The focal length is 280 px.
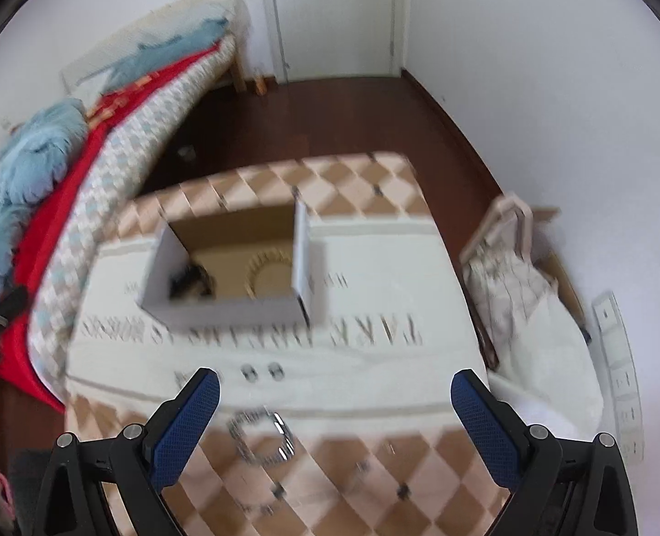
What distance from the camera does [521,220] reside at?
21.88 inches

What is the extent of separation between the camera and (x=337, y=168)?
0.439 m

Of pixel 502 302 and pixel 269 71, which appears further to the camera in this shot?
pixel 269 71

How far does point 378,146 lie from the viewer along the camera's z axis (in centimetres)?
122.4

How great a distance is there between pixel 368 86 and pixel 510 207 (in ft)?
5.252

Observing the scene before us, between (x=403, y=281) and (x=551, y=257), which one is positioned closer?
(x=403, y=281)

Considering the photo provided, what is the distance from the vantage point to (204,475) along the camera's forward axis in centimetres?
21.0

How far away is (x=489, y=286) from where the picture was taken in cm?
56.9

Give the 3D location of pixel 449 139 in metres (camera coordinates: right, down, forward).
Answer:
(0.617, -0.688, 1.273)

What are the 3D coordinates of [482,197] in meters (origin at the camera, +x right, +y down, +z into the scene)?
(0.633, -0.305, 1.033)

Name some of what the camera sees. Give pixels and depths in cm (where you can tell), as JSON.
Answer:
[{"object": "counter", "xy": [428, 483], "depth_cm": 19.9}, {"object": "dark band", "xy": [191, 280]}, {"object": "open box", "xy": [227, 309], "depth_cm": 25.5}, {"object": "beaded bracelet", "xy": [268, 273]}, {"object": "silver chain bracelet", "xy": [261, 439]}]

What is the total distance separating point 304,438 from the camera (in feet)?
0.768

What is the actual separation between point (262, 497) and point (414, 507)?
0.486 feet

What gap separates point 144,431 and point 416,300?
29.2cm

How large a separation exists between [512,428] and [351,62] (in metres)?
2.280

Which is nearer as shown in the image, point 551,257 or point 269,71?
point 551,257

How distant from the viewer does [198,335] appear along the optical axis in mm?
297

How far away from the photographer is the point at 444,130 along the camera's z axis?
132.1 cm
